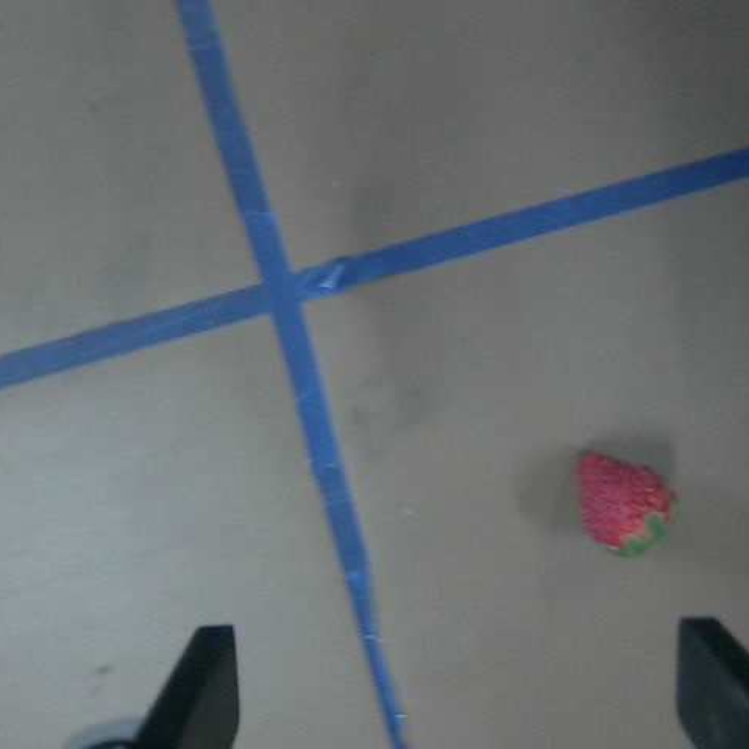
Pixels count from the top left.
[request] need to line the fingers up with the small red strawberry, which way, left or right? Answer in JSON.
[reply] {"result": "right"}
[request] Approach-axis distance from fingertips to the small red strawberry, please. Answer in centimetres. Answer in JSON.
[reply] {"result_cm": 7.6}
